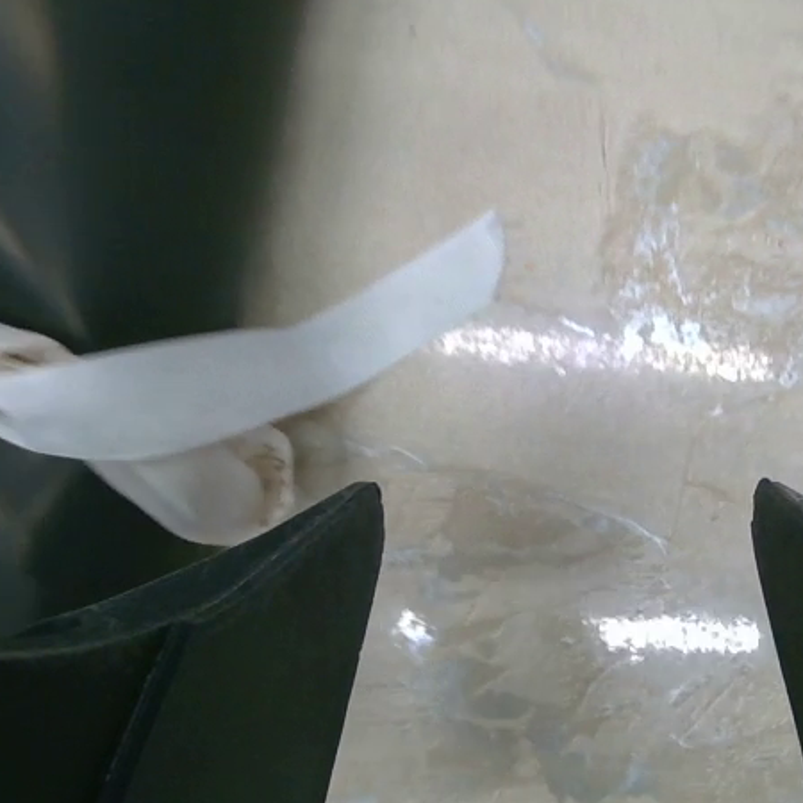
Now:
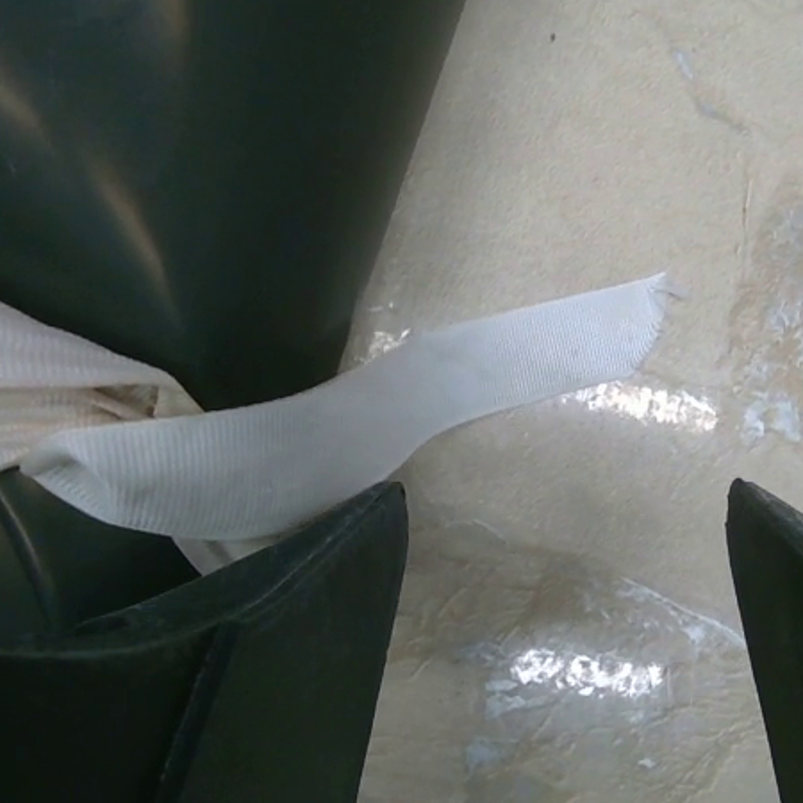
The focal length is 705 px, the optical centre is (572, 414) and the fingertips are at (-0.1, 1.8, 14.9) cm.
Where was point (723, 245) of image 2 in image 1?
[587, 186]
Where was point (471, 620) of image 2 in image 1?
[399, 530]
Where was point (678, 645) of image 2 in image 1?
[586, 537]
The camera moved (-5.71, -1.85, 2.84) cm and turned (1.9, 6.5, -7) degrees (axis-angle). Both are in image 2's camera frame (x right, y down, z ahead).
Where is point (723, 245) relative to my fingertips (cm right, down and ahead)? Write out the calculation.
Match in image 1: (587, 186)
Lens distortion: small
With the camera's turn undone = (587, 186) rotated by (-1.9, -6.5, 7) degrees = (533, 210)
Disparity in x = 533 − 723 = -190 px
Pixels from centre = 533 − 572 = -39 px
Depth = (focal length × move right − pixels from centre × move ahead) ÷ disparity = (705 × (-5.71) − (-39) × 2.84) ÷ (-190) = (-4025.55 − (-110.76)) ÷ (-190) = -3914.79 ÷ (-190) = 20.6 cm
Right of the camera = (x − centre x) × depth ÷ focal length = (723 − 572) × 20.6 ÷ 705 = 4.4 cm
Down from the camera = (y − centre y) × depth ÷ focal length = (245 − 414) × 20.6 ÷ 705 = -4.9 cm
Offset = (right, down, depth) − fingertips = (4.4, -4.9, 20.6) − (-0.1, 1.8, 14.9) = (4.5, -6.7, 5.7) cm
Would closing now pinch that exact spot? no
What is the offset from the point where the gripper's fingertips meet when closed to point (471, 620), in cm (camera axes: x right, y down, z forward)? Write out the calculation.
Match in image 1: (399, 530)
Lens distortion: small
With the camera's turn undone = (399, 530) rotated by (-1.9, -6.5, 7) degrees = (295, 531)
Disparity in x = 295 − 471 = -176 px
Pixels from centre = 295 − 572 = -277 px
Depth = (focal length × move right − pixels from centre × move ahead) ÷ disparity = (705 × (-5.71) − (-277) × 2.84) ÷ (-176) = (-4025.55 − (-786.68)) ÷ (-176) = -3238.87 ÷ (-176) = 18.4 cm
Right of the camera = (x − centre x) × depth ÷ focal length = (471 − 572) × 18.4 ÷ 705 = -2.6 cm
Down from the camera = (y − centre y) × depth ÷ focal length = (620 − 414) × 18.4 ÷ 705 = 5.4 cm
Offset = (right, down, depth) − fingertips = (-2.6, 5.4, 18.4) − (-0.1, 1.8, 14.9) = (-2.5, 3.6, 3.5) cm
Would closing now pinch that exact spot? no
